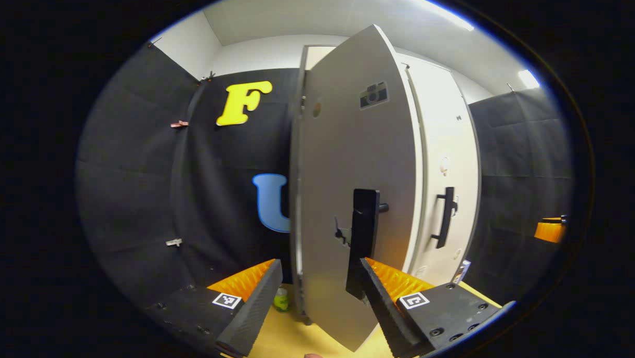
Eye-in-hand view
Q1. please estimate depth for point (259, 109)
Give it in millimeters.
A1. 796 millimeters or so.

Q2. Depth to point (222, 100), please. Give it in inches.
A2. Point (222, 100) sits about 30.5 inches away.

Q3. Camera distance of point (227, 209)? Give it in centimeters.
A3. I'd estimate 73.4 centimeters.

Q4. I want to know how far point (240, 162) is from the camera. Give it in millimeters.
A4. Its depth is about 767 millimeters.

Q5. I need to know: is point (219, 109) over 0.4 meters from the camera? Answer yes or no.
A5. Yes

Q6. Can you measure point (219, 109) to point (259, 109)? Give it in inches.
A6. About 10.1 inches.

